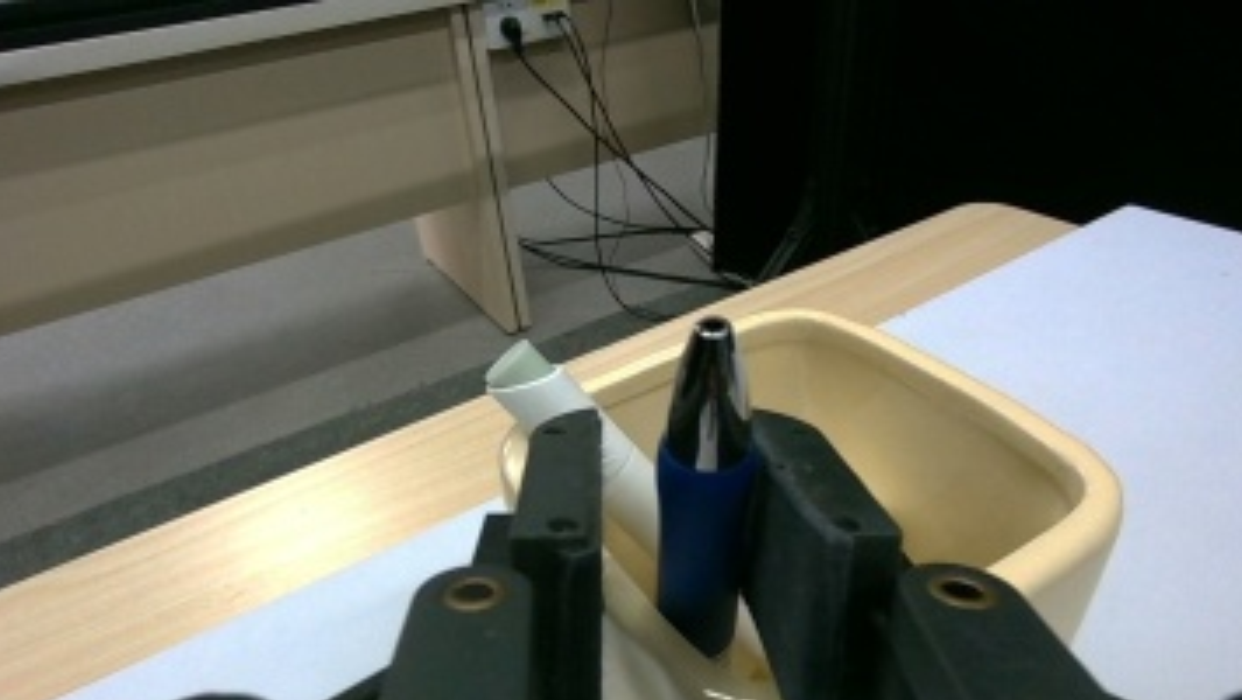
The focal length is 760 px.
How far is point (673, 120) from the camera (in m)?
1.710
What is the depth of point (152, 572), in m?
0.310
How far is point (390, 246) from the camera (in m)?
2.307
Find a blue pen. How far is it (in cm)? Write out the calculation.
Pixel: (704, 460)
Opposite edges: (659, 486), (753, 486)
Apparent size = 753 − 659 = 94 px
Actual size ≈ 1.1 cm
Distance from the camera = focal length × actual size ÷ apparent size = 760 × 1.1 ÷ 94 = 8.9 cm
